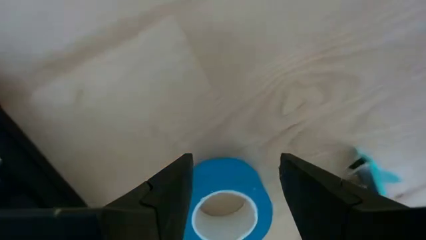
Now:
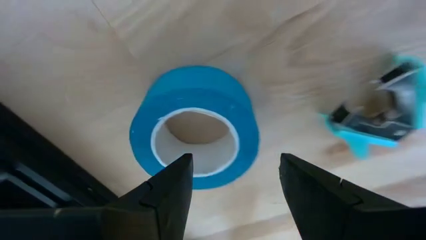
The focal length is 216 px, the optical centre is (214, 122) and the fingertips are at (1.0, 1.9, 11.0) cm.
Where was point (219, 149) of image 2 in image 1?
[241, 218]
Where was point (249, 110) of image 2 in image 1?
[261, 186]
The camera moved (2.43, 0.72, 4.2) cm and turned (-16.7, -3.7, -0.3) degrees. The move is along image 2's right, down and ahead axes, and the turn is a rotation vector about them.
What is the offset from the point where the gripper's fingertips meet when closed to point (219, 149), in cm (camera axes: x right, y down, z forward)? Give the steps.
In image 1: (241, 218)
Lens distortion: small
Corrected for the turn = (241, 218) rotated by (16.7, 3.7, 0.3) degrees = (252, 150)
Disparity in x = 252 - 219 = 33 px
Pixels from centre = 252 - 214 = 38 px
Depth = (focal length * move right - pixels from centre * move ahead) / disparity = (216 * 2.43 - 38 * 4.2) / 33 = (524.88 - 159.6) / 33 = 365.28 / 33 = 11.1 cm
Right of the camera = (x - centre x) * depth / focal length = (219 - 214) * 11.1 / 216 = 0.3 cm
Down from the camera = (y - centre y) * depth / focal length = (149 - 122) * 11.1 / 216 = 1.4 cm
Offset = (right, down, depth) - fingertips = (0.3, 1.4, 11.1) - (1.0, 1.9, 11.0) = (-0.7, -0.5, 0.1) cm
Between the fingers? yes
